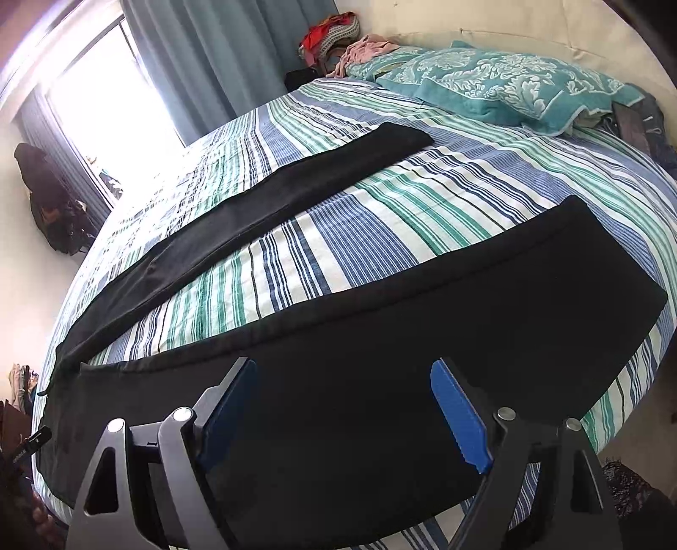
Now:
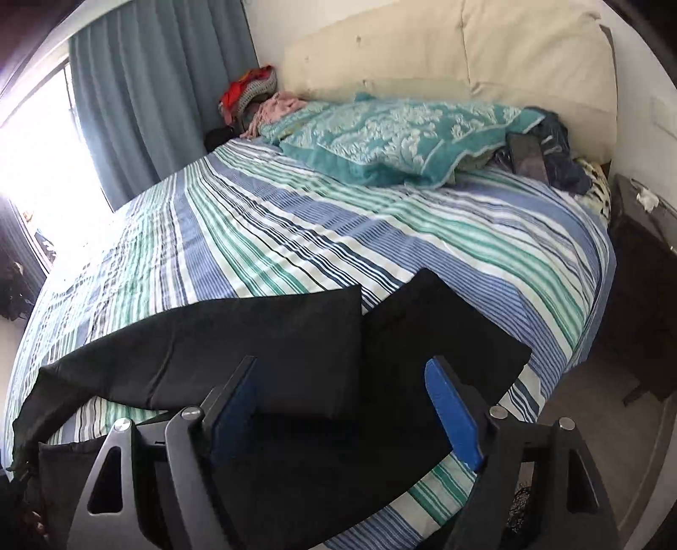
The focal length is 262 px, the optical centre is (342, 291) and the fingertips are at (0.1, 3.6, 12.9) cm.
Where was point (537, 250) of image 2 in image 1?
[653, 214]
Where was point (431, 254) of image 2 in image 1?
[566, 191]
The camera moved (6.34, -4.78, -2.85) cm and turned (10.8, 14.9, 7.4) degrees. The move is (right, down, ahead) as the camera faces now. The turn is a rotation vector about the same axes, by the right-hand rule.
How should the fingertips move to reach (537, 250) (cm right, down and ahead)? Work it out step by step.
Match in image 1: (653, 214)
Lens distortion: too large to triangulate
Depth ≈ 23.3 cm
Right of the camera ≈ 22.1 cm
Down from the camera ≈ -4.6 cm
Offset = (right, down, depth) - fingertips = (22.1, -4.6, 23.3) - (0.1, 3.6, 12.9) = (22.0, -8.2, 10.4) cm
Would closing now pinch that exact spot? no
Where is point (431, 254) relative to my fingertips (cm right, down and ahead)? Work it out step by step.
Match in image 1: (566, 191)
Lens distortion: too large to triangulate
Depth ≈ 27.8 cm
Right of the camera ≈ 9.9 cm
Down from the camera ≈ -4.0 cm
Offset = (right, down, depth) - fingertips = (9.9, -4.0, 27.8) - (0.1, 3.6, 12.9) = (9.8, -7.6, 14.9) cm
Would closing now pinch that exact spot? no
